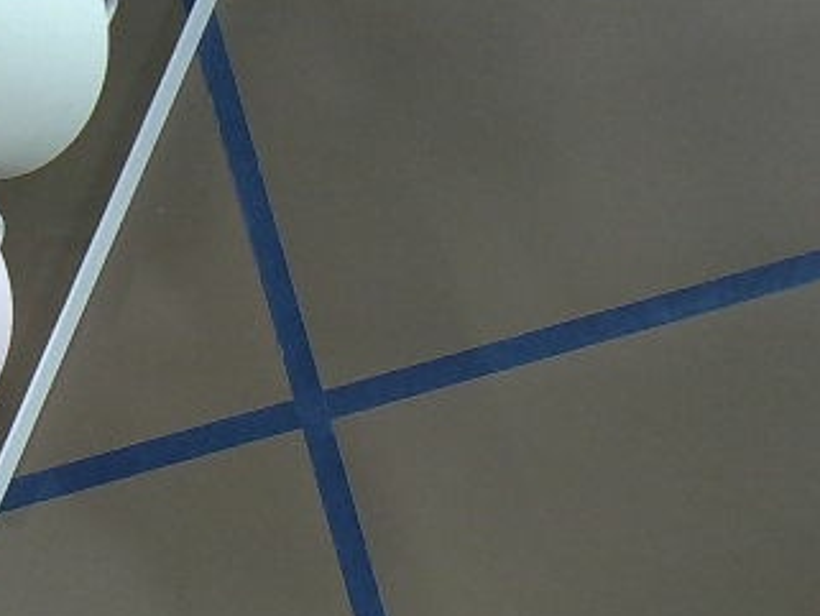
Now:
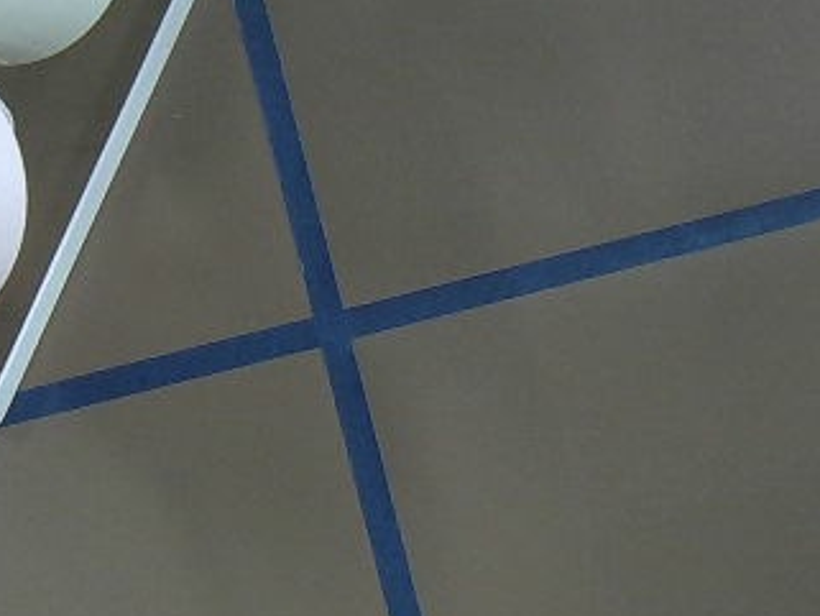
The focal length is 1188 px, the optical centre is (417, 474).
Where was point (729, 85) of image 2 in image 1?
[686, 166]
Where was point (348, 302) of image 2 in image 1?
[327, 385]
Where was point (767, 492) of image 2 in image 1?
[736, 556]
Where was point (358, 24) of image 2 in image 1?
[330, 119]
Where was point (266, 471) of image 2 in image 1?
[252, 549]
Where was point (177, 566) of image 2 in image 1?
out of view
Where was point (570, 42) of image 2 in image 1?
[533, 130]
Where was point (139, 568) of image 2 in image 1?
out of view
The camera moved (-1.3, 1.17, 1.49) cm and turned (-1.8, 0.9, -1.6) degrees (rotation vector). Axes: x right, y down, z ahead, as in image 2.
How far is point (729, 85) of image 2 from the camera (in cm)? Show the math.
Match in image 1: (686, 166)
Lens distortion: small
With the camera's turn undone = (686, 166) rotated by (1.8, -0.9, 1.6) degrees = (678, 134)
Shift in x = 678 - 729 = -51 px
Pixels from centre = 678 - 417 = 261 px
Depth = (focal length * move right - pixels from centre * move ahead) / shift = (1188 * (-1.3) - 261 * 1.49) / (-51) = (-1544.4 - 388.89) / (-51) = -1933.29 / (-51) = 37.9 cm
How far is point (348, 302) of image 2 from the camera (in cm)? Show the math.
Match in image 1: (327, 385)
Lens distortion: small
With the camera's turn undone = (327, 385) rotated by (1.8, -0.9, 1.6) degrees = (311, 344)
Shift in y = 344 - 302 = 42 px
Pixels from centre = 344 - 474 = -130 px
Depth = (focal length * move down - pixels from centre * move ahead) / shift = (1188 * 1.17 - (-130) * 1.49) / 42 = (1389.96 - (-193.7)) / 42 = 1583.66 / 42 = 37.7 cm
